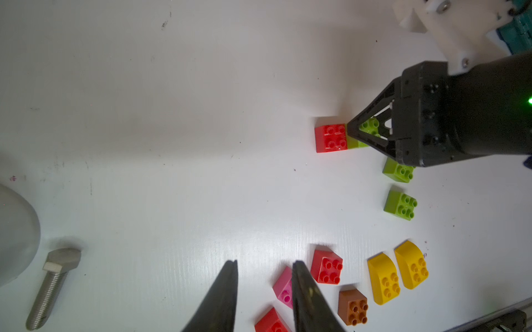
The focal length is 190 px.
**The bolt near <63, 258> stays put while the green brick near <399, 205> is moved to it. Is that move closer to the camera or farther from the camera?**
Closer.

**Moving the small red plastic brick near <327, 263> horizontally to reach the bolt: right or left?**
Left.

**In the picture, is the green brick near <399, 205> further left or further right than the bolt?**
Right.

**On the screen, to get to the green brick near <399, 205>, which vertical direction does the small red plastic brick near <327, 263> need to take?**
Up.

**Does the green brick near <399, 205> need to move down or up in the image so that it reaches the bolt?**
Down.

